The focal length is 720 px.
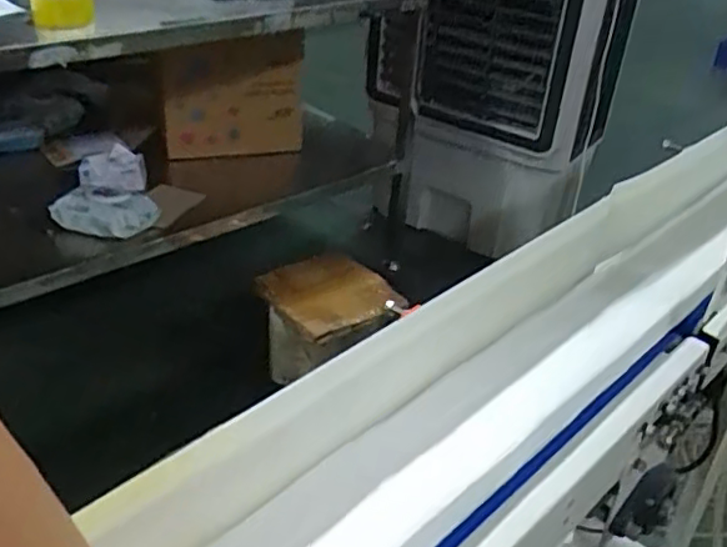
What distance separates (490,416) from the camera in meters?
0.56

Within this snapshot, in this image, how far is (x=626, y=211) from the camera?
30.20 inches

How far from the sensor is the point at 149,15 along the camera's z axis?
4.122 ft

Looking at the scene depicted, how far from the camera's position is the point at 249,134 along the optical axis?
1.82m

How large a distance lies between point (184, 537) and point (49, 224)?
1.18 meters

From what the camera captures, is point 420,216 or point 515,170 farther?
point 420,216

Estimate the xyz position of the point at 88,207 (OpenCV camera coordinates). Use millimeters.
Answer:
(-549, -131, 1445)

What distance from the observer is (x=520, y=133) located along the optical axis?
1.88 m

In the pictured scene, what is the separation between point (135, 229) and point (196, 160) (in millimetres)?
382

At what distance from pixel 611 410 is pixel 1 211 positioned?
1.30 meters

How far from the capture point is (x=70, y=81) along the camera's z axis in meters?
1.79

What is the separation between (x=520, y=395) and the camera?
587 mm

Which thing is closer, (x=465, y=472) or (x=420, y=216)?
(x=465, y=472)

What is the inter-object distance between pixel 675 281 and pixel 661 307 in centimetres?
4.8

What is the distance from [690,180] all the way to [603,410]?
386 millimetres

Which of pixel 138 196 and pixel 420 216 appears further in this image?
pixel 420 216

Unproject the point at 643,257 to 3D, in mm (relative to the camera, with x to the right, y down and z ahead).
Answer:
(322, -18, 821)

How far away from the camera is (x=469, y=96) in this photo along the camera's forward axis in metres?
1.94

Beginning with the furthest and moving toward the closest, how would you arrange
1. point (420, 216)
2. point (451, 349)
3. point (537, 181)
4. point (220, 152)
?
point (420, 216) > point (537, 181) > point (220, 152) > point (451, 349)

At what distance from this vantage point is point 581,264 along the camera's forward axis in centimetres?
71.9

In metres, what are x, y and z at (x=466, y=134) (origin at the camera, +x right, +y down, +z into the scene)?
(0.277, -0.374, 1.925)

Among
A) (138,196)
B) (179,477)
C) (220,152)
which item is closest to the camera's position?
(179,477)

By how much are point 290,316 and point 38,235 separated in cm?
53.8
